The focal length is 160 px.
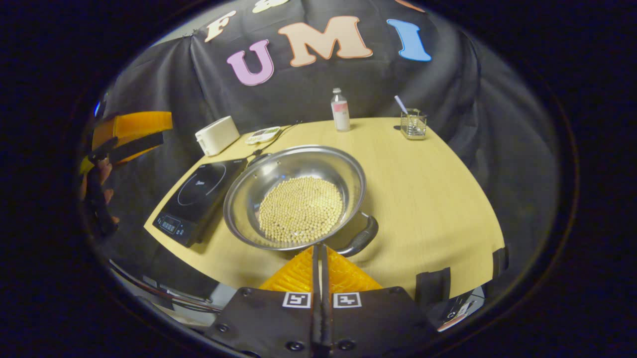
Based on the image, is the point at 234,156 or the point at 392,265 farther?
the point at 234,156

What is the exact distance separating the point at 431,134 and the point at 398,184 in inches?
14.20

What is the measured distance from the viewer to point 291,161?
391 mm

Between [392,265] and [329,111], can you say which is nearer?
[392,265]

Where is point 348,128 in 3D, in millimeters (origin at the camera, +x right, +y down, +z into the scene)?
(112, -249, 581)

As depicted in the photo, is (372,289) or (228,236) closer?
(372,289)

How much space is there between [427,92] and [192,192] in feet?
3.34

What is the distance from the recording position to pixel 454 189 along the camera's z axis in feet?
0.91

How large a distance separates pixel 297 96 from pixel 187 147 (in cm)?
71.0

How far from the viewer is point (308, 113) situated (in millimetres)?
721

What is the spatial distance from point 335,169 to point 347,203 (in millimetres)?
96

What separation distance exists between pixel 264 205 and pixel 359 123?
0.55m

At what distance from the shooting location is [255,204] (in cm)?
34.3

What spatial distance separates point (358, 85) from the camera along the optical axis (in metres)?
0.55

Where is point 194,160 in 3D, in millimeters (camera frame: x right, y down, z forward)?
(-765, -160, 728)

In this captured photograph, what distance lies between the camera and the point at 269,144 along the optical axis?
0.62 m

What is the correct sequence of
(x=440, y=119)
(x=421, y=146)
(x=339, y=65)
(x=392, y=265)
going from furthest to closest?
1. (x=440, y=119)
2. (x=339, y=65)
3. (x=421, y=146)
4. (x=392, y=265)

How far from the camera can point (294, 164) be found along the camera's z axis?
39.5 cm

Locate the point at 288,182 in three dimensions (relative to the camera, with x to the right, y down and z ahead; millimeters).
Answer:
(-80, -4, 396)

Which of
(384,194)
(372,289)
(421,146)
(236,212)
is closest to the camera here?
(372,289)

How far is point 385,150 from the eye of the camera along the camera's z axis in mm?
442

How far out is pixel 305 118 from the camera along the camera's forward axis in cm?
74.8

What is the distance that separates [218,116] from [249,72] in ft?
1.35
